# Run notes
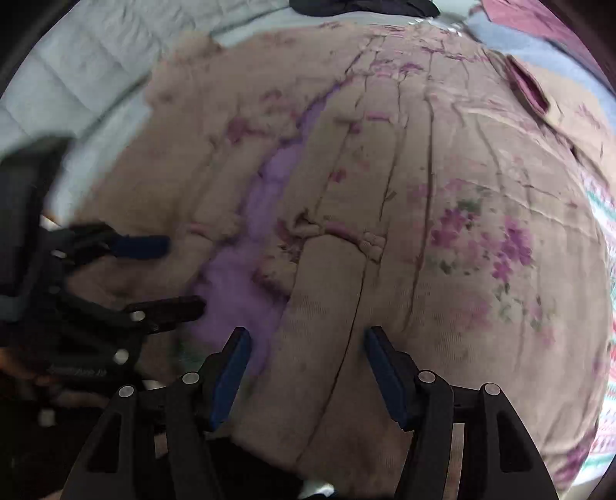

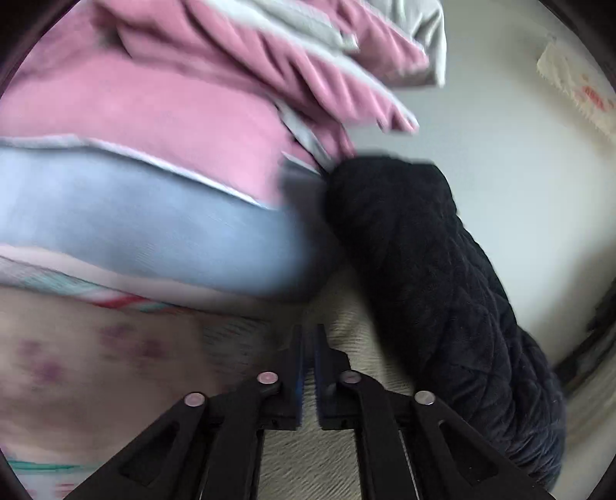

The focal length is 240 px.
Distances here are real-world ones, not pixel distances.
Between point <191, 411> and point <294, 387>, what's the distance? About 36 millimetres.
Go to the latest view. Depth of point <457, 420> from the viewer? 50 millimetres.
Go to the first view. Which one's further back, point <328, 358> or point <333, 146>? Probably point <333, 146>.
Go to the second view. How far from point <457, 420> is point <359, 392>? It's about 35 millimetres.
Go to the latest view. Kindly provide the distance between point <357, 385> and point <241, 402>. Approximately 39 millimetres.
